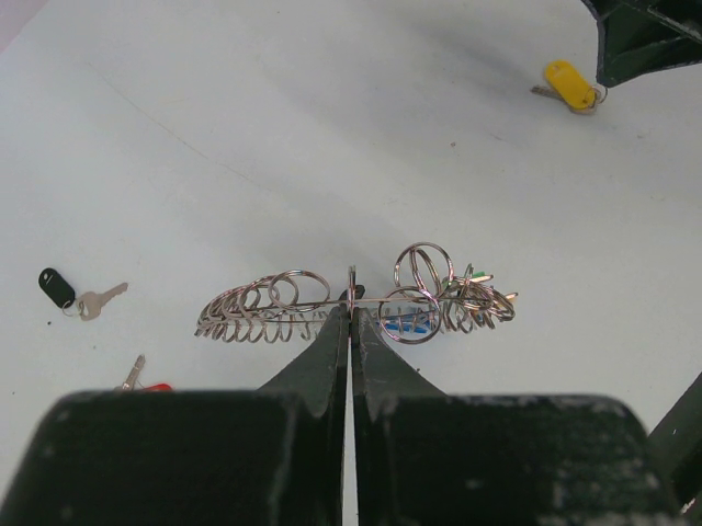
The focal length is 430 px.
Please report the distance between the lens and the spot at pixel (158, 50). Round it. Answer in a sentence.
The spot at pixel (158, 50) lies at roughly 43 centimeters from the camera.
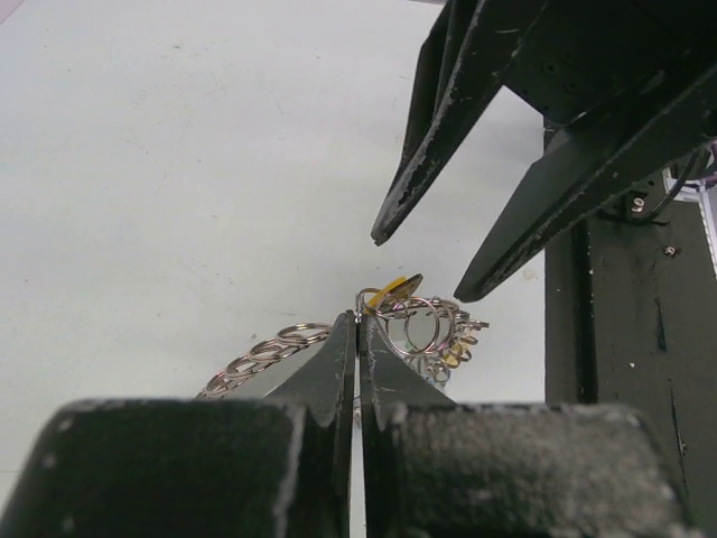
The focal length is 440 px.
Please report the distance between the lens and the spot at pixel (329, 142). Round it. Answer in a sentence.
The spot at pixel (329, 142) lies at roughly 48 centimeters from the camera.
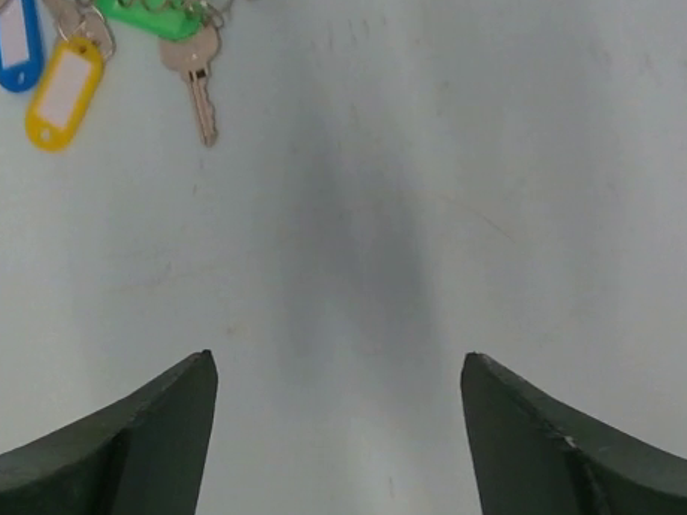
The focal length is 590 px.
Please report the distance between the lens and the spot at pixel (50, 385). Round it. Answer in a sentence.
The spot at pixel (50, 385) lies at roughly 26 centimeters from the camera.
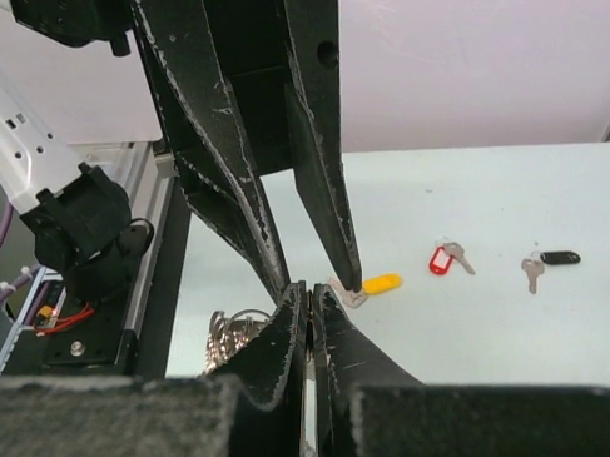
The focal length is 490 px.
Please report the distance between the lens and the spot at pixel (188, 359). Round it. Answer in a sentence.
The spot at pixel (188, 359) lies at roughly 49 centimeters from the camera.
